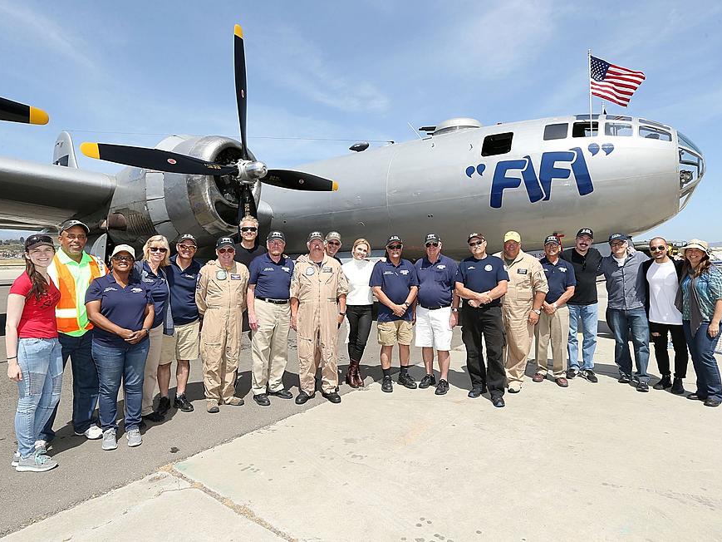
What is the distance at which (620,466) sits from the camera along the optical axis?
3220 mm

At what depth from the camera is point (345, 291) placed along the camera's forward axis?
517cm

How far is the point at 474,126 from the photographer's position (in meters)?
10.1

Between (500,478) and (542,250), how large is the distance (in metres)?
6.54

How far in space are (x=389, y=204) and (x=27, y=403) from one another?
737cm

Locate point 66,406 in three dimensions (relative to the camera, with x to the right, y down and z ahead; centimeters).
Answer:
(-313, 143, 480)

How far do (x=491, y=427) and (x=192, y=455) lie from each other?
2.58 metres

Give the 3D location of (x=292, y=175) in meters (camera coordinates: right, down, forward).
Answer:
(-1.44, -2.00, 9.33)

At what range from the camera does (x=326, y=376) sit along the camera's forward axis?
4.98 metres

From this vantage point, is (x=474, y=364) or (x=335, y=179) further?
(x=335, y=179)

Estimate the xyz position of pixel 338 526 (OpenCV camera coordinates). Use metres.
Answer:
(-0.13, 1.48, 2.56)

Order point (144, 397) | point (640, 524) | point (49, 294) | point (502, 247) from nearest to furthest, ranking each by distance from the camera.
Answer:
point (640, 524), point (49, 294), point (144, 397), point (502, 247)

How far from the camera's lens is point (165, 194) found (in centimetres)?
884

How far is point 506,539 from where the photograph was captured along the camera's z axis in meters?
2.40

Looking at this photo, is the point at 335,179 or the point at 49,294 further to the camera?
the point at 335,179

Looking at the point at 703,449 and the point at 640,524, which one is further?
the point at 703,449

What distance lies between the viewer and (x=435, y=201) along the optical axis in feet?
29.3

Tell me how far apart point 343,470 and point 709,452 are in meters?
2.92

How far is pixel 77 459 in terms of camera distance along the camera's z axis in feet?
11.5

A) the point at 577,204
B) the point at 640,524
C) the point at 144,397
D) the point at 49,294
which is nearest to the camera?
the point at 640,524

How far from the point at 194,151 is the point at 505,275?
646 centimetres

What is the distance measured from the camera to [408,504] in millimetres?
2777

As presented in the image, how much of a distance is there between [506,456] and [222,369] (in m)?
2.92
